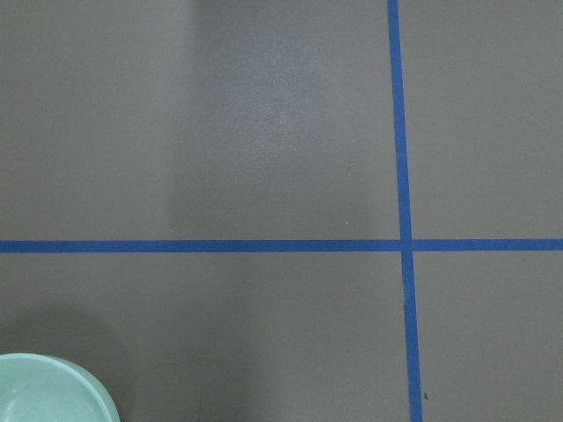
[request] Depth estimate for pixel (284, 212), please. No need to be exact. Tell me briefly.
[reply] Pixel (284, 212) sits about 34 cm away.
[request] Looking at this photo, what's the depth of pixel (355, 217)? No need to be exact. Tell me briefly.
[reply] About 35 cm from the camera.
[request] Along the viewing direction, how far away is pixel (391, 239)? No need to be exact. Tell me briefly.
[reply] 34 cm from the camera.
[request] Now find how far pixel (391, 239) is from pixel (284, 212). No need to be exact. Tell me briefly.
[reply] I get 9 cm.
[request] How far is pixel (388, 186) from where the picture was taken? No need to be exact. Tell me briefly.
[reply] I'd say 35 cm.
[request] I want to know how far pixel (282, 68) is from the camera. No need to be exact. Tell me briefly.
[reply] It's roughly 37 cm from the lens.
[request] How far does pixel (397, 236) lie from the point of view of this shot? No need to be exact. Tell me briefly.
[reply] About 34 cm.
